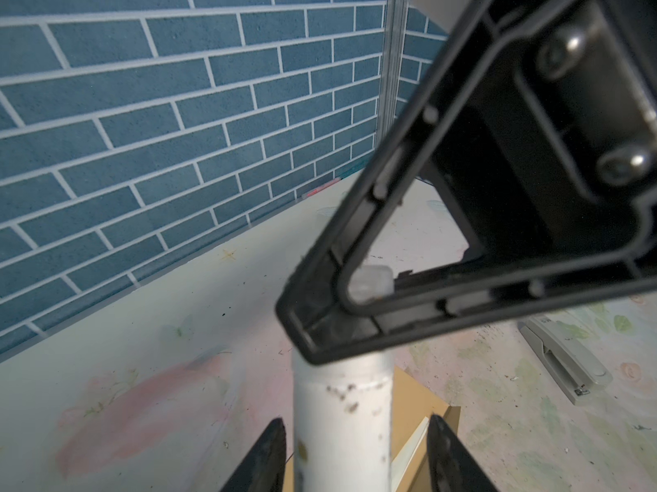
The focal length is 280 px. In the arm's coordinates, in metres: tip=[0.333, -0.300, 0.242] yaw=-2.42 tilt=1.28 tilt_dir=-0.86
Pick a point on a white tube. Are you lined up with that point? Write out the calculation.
White tube: pixel (341, 409)
Going straight down, the gripper lands at: (351, 429)
Gap right in the image ~ -0.004 m
Gap up in the image ~ -0.006 m (measured in the arm's xy plane; from this camera angle, the point appears above the landing spot)
Image right, in the arm's axes = (cos(yaw), sin(yaw)) = (cos(-2.42), sin(-2.42)) = (-0.751, -0.661)
Image up, in the arm's axes = (-sin(yaw), cos(yaw)) = (0.661, -0.751)
Move = gap right * image right + gap up * image up = -0.004 * (-0.751, -0.661) + (-0.006) * (0.661, -0.751) = (-0.001, 0.007) m
New position = tip + move = (0.333, -0.300) + (-0.001, 0.007) = (0.332, -0.293) m
Length of the move = sqrt((-0.001)**2 + 0.007**2) = 0.007 m
Lined up (within 0.02 m)? 0.007 < 0.02, so yes
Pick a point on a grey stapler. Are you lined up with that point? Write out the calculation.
Grey stapler: pixel (569, 361)
Going straight down, the gripper lands at: (351, 429)
Gap right in the image ~ 0.271 m
Gap up in the image ~ 0.135 m
Image right, in the arm's axes = (cos(yaw), sin(yaw)) = (cos(-2.42), sin(-2.42)) = (-0.751, -0.661)
Image up, in the arm's axes = (-sin(yaw), cos(yaw)) = (0.661, -0.751)
Move = gap right * image right + gap up * image up = 0.271 * (-0.751, -0.661) + 0.135 * (0.661, -0.751) = (-0.114, -0.281) m
New position = tip + move = (0.333, -0.300) + (-0.114, -0.281) = (0.219, -0.581) m
Length of the move = sqrt((-0.114)**2 + (-0.281)**2) = 0.303 m
Lined up (within 0.02 m)? 0.303 >= 0.02, so no
